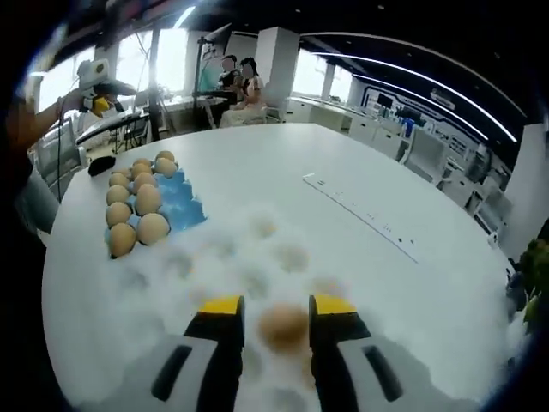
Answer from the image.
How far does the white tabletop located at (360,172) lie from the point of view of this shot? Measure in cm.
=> 47.2 cm
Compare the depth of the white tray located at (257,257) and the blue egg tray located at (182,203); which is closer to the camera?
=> the white tray
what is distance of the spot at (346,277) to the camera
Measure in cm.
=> 17.0 cm
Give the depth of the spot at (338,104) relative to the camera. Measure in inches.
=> 181.9 in
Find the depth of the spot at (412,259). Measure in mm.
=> 232 mm
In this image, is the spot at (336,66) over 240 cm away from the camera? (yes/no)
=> yes
